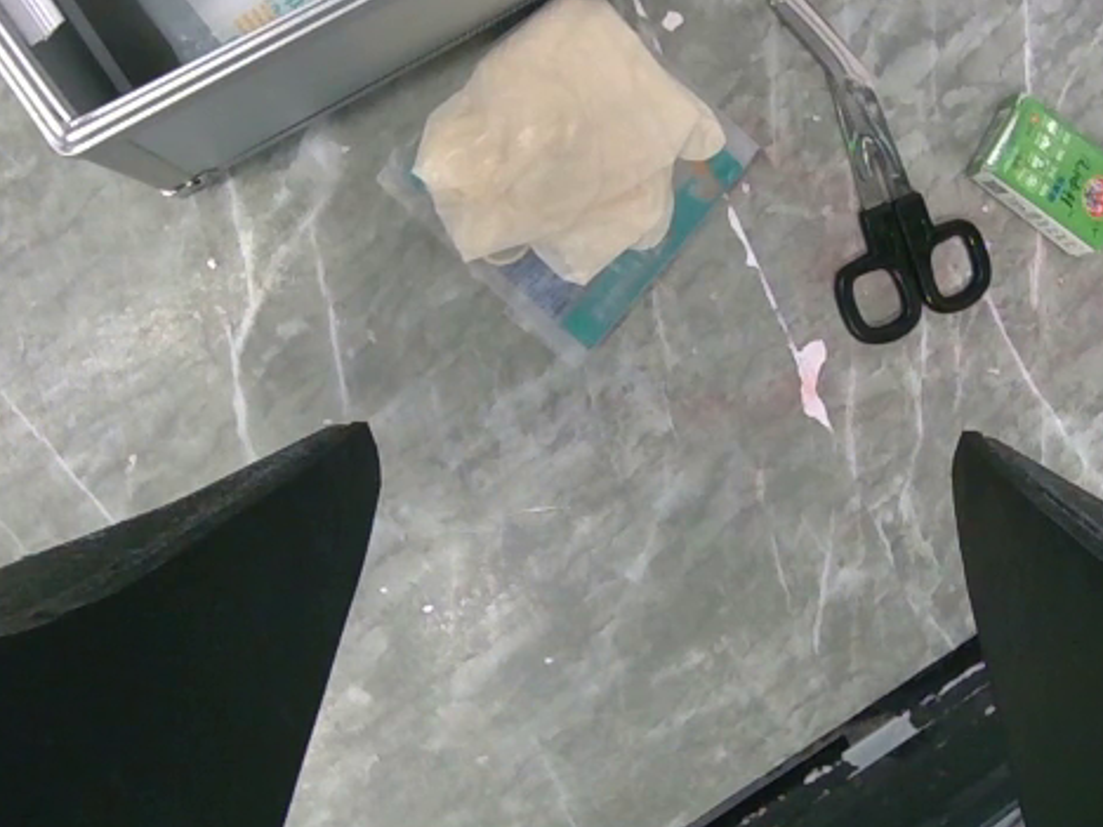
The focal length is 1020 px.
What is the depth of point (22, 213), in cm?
28.5
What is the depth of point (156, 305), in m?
0.297
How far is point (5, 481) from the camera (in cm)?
28.8
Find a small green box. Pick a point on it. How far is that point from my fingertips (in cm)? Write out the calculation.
Where the fingertips would meet: at (660, 455), depth ≈ 14.9 cm
Small green box: at (1054, 177), depth ≈ 36.7 cm
Forward = object depth - fingertip depth = 36.7 - 14.9 = 21.8 cm
Right of the fingertips ≈ 13.3 cm
Down from the fingertips ≈ -7.5 cm
Distance = √(forward² + right² + down²) = √(21.8² + 13.3² + (-7.5)²) = 26.6 cm
